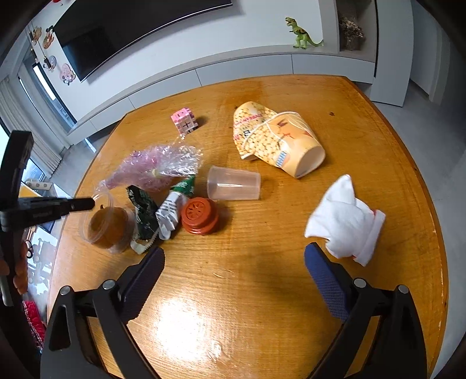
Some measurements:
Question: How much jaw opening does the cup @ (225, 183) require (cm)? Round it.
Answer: 3 cm.

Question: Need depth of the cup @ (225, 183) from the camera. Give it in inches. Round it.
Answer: 7 in.

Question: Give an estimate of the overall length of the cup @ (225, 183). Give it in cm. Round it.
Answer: 6 cm.

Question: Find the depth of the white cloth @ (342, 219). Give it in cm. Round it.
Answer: 14 cm.

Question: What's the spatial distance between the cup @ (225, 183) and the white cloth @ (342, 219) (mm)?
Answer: 123 mm.

